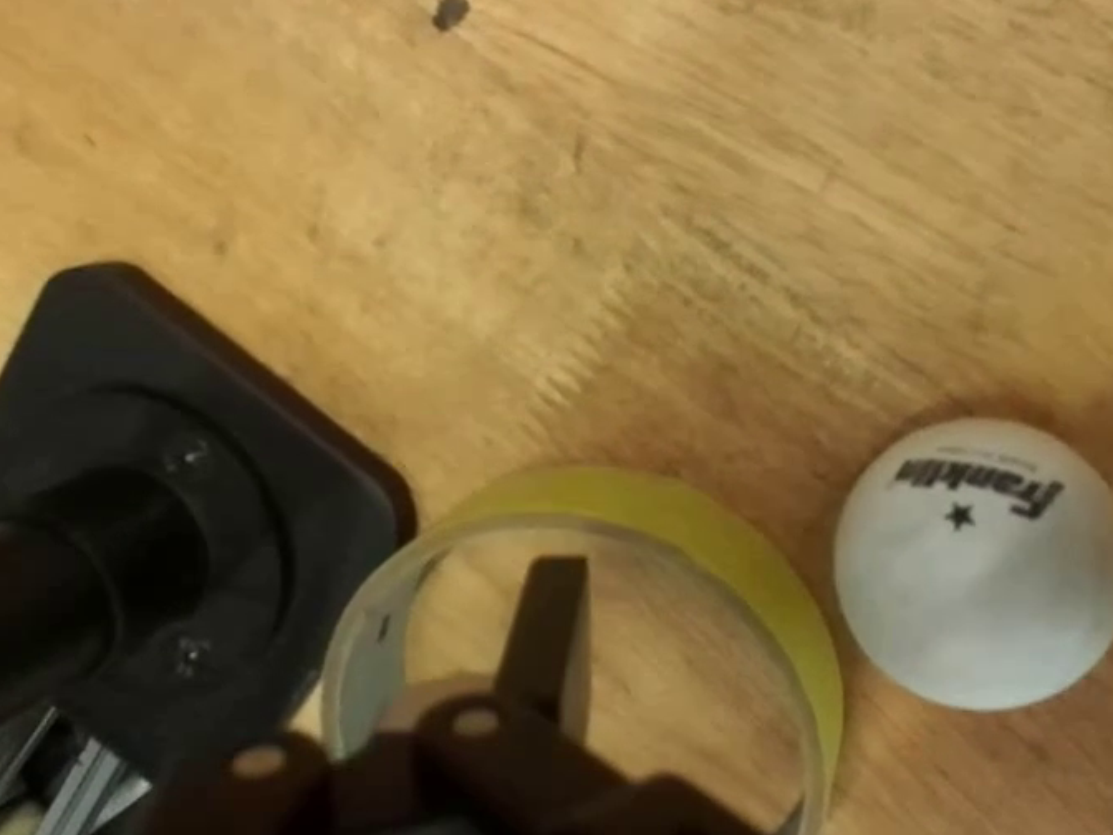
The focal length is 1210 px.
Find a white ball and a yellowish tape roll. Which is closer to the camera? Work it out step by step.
White ball: at (982, 562), depth ~ 15.2 cm
Yellowish tape roll: at (643, 507), depth ~ 18.6 cm
Depths: 15.2 < 18.6
Answer: white ball
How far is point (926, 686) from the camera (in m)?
0.162
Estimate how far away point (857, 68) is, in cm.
17.4
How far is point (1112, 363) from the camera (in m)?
0.178
